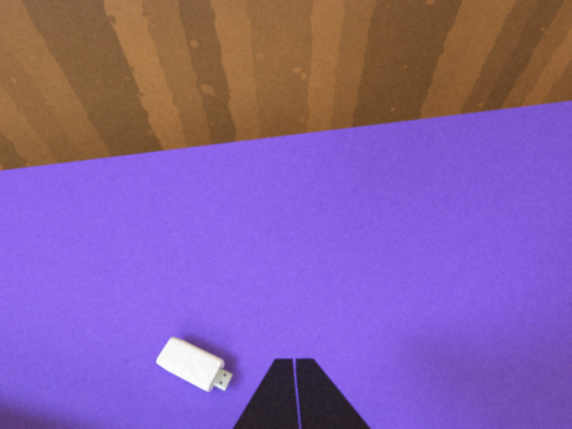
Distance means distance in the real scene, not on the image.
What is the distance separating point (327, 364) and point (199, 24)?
41.6 centimetres

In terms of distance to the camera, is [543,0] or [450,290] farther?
[543,0]

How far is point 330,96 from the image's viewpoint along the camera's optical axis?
514mm

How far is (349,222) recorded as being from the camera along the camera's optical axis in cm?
21.3

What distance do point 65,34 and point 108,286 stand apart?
362mm

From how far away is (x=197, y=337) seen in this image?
168 millimetres

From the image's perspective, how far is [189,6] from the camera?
1.261ft

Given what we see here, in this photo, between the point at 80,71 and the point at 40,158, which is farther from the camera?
the point at 40,158

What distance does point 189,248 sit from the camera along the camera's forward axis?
202 mm

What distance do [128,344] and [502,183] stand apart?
265 millimetres

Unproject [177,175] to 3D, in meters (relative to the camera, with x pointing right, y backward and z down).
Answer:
(-0.082, -0.243, -0.030)

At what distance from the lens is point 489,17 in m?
0.46

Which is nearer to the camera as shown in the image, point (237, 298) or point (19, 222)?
point (237, 298)

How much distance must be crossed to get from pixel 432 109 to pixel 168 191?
0.51 m

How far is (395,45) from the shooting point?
46.7 centimetres

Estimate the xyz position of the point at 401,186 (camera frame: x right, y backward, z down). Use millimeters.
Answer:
(84, -233, -21)

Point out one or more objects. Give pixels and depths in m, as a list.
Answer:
- plug [194,365]: 0.151 m

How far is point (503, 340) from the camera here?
6.49 inches
